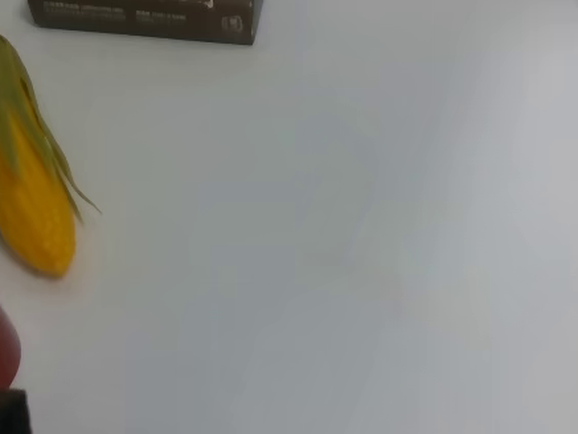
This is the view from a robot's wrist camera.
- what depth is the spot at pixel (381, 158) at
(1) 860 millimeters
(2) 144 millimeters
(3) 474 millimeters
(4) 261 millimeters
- (3)
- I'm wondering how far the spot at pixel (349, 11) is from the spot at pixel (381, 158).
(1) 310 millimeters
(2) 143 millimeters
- (2)
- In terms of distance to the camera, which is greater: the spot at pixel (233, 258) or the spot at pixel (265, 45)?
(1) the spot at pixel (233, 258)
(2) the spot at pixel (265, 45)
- (2)
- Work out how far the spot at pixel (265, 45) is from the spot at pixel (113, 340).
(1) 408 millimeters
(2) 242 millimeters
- (2)
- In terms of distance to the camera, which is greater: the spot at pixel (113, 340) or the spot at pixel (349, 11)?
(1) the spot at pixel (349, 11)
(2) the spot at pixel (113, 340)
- (1)
